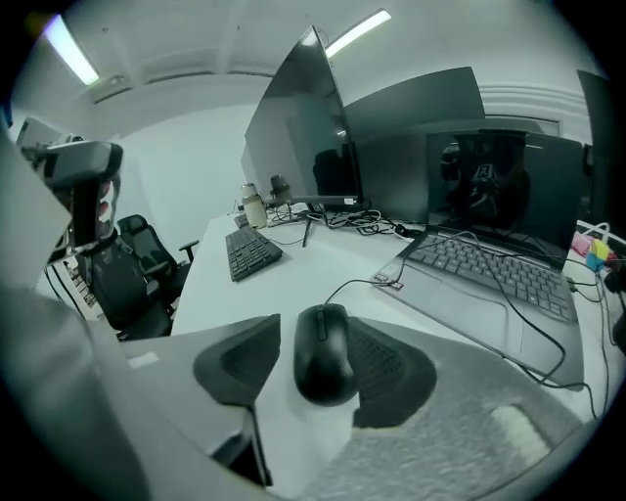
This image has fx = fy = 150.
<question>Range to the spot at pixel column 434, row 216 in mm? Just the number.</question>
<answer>275</answer>
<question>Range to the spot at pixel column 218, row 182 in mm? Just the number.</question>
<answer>2001</answer>
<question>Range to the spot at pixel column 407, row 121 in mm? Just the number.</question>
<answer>243</answer>
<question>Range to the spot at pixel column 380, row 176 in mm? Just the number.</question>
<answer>369</answer>
